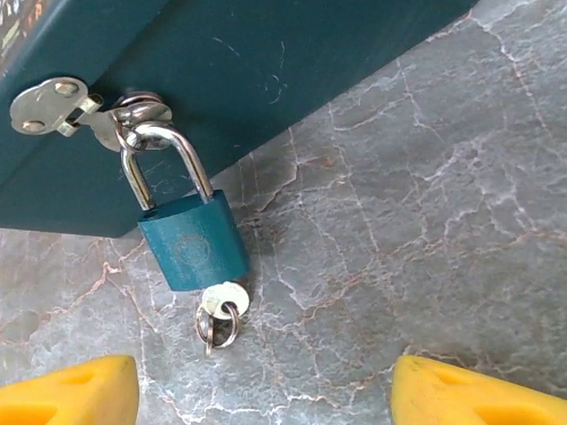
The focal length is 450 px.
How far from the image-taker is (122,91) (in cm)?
10.2

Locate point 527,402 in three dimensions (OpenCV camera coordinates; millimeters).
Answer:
(39, 30, 73)

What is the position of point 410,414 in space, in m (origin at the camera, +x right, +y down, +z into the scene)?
(0.024, 0.038, 0.086)

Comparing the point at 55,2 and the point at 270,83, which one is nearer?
the point at 55,2

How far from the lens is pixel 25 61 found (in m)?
0.083

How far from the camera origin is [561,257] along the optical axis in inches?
3.49

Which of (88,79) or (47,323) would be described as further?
(47,323)

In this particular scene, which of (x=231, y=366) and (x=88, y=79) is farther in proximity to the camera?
(x=231, y=366)

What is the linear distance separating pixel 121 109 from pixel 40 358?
0.567 ft

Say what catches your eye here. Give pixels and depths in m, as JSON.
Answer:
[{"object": "key", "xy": [223, 302], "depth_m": 0.141}, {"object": "grey table", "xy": [442, 202], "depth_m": 0.104}, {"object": "box", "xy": [237, 31], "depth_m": 0.094}, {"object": "hasp", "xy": [89, 112], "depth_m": 0.101}]

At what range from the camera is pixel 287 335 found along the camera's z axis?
12.7cm

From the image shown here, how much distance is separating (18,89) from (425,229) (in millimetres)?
94

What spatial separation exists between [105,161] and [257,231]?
0.050 metres

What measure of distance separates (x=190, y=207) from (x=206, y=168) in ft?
0.101

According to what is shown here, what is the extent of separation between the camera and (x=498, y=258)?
3.76 inches

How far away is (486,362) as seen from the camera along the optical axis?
0.311 feet

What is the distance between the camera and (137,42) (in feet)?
0.295

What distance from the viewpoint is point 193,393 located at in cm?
14.7
